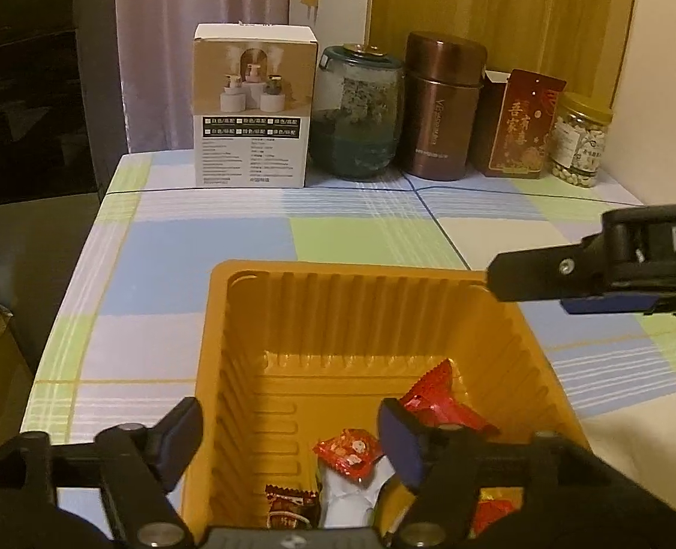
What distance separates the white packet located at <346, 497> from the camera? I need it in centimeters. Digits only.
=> 21.6
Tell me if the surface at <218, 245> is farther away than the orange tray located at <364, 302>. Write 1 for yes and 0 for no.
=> 1
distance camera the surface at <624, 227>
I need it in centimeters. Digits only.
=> 10.5
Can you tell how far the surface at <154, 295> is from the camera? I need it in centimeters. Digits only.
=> 36.0
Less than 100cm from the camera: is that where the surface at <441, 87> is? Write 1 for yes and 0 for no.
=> 1
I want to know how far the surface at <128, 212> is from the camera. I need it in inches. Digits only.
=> 18.1
